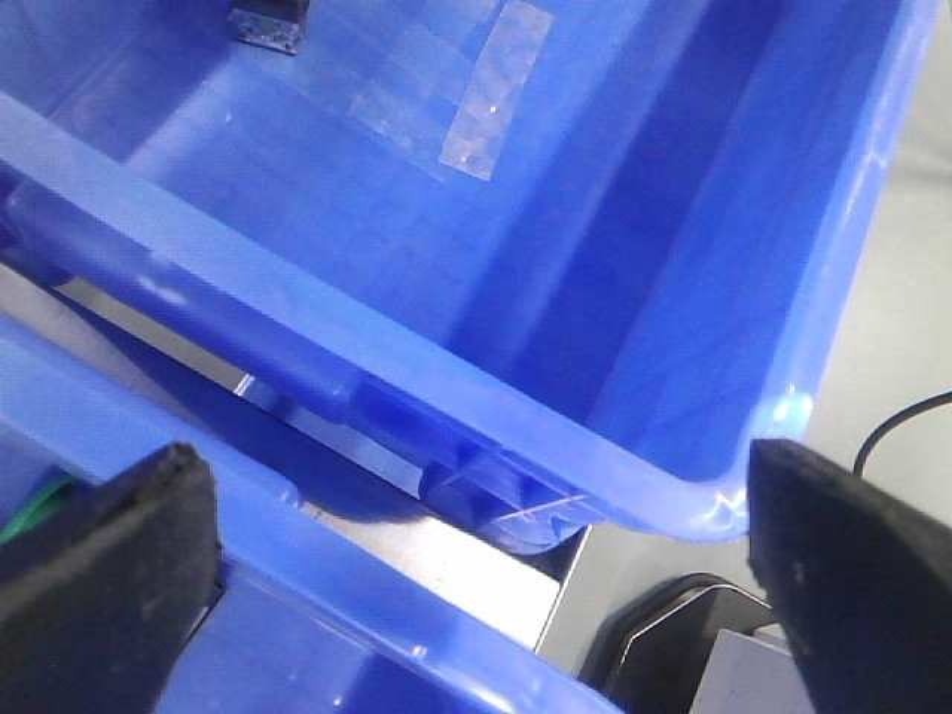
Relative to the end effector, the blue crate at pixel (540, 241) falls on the right.
